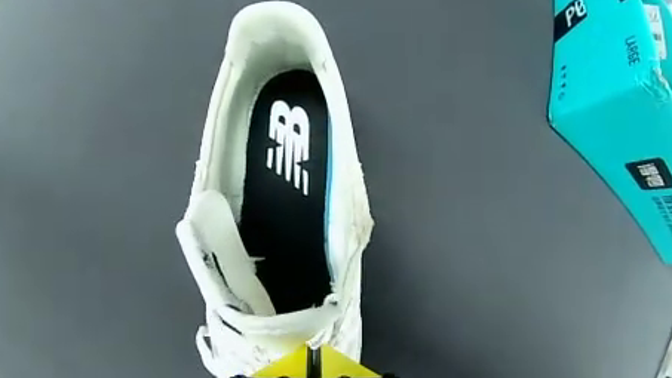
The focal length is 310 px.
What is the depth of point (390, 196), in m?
0.236
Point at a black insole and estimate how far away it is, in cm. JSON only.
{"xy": [285, 178], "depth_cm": 19.3}
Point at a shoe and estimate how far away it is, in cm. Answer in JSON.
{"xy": [275, 229], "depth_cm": 19.7}
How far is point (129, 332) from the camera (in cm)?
22.3
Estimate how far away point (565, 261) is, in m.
0.248
